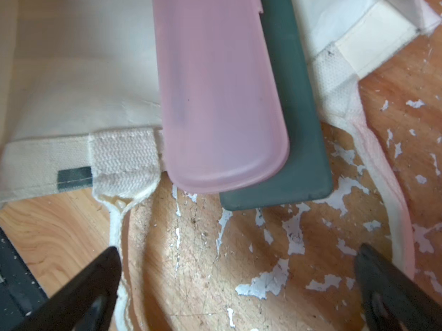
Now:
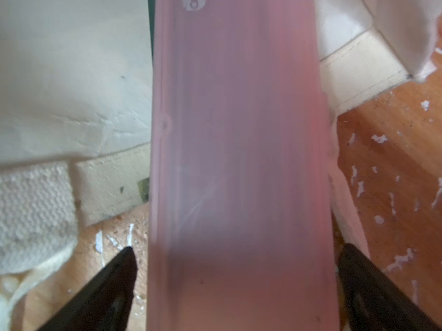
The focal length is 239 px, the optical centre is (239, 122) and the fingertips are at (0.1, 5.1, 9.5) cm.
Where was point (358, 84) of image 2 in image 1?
[375, 48]
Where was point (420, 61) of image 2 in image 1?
[415, 10]
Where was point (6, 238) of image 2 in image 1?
[120, 169]
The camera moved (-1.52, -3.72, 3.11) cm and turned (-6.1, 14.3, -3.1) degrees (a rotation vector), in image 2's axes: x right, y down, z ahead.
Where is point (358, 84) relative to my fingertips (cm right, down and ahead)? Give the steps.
In image 1: (375, 48)
Lens distortion: small
With the camera's turn undone = (375, 48) rotated by (6.1, -14.3, 3.1) degrees = (312, 34)
Disparity in y = 34 − 84 = -50 px
Pixels from centre = 34 − 122 = -88 px
Depth = (focal length × move down − pixels from centre × move ahead) / disparity = (239 × (-3.72) − (-88) × 3.11) / (-50) = (-889.08 − (-273.68)) / (-50) = -615.4 / (-50) = 12.3 cm
Right of the camera ≈ 6.1 cm
Down from the camera ≈ -1.8 cm
Offset = (right, down, depth) − fingertips = (6.1, -1.8, 12.3) − (0.1, 5.1, 9.5) = (6.0, -6.9, 2.8) cm
Would closing now pinch that exact spot? no
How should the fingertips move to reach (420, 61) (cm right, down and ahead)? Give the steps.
In image 1: (415, 10)
Lens distortion: small
With the camera's turn undone = (415, 10) rotated by (6.1, -14.3, 3.1) degrees = (348, 3)
Disparity in x = 348 − 420 = -72 px
Pixels from centre = 348 − 239 = 109 px
Depth = (focal length × move right − pixels from centre × move ahead) / disparity = (239 × (-1.52) − 109 × 3.11) / (-72) = (-363.28 − 338.99) / (-72) = -702.27 / (-72) = 9.8 cm
Right of the camera ≈ 7.4 cm
Down from the camera ≈ -2.3 cm
Offset = (right, down, depth) − fingertips = (7.4, -2.3, 9.8) − (0.1, 5.1, 9.5) = (7.3, -7.4, 0.3) cm
Would closing now pinch that exact spot? no
